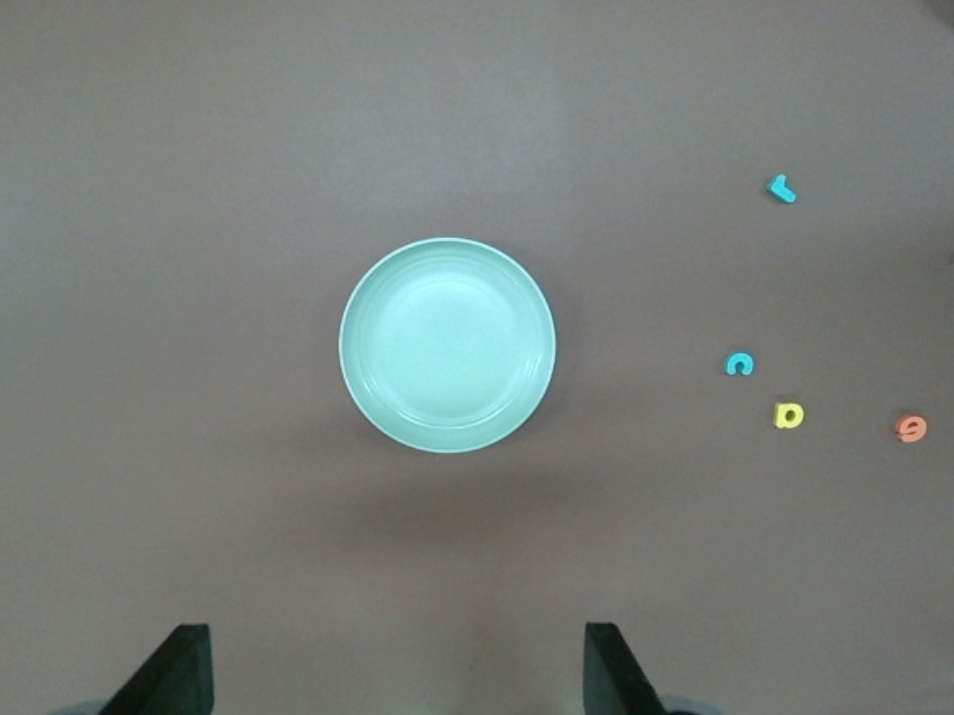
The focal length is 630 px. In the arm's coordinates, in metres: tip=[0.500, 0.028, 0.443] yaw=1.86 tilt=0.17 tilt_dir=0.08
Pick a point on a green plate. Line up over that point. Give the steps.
Green plate: at (446, 326)
Going straight down, the gripper lands at: (443, 347)
Offset right in the image: about 0.003 m
Offset up in the image: about 0.020 m
Image right, in the arm's axes = (cos(yaw), sin(yaw)) = (cos(1.86), sin(1.86)) = (-0.285, 0.958)
Image up, in the arm's axes = (-sin(yaw), cos(yaw)) = (-0.958, -0.285)
Move = offset right * image right + offset up * image up = 0.003 * (-0.285, 0.958) + 0.020 * (-0.958, -0.285) = (-0.020, -0.003) m
Goal = tip + move = (0.500, 0.028) + (-0.020, -0.003) = (0.480, 0.025) m
Distance to move = sqrt((-0.020)^2 + (-0.003)^2) = 0.02022 m
Already lined up (within 0.02 m)? 0.02022 >= 0.02, so no
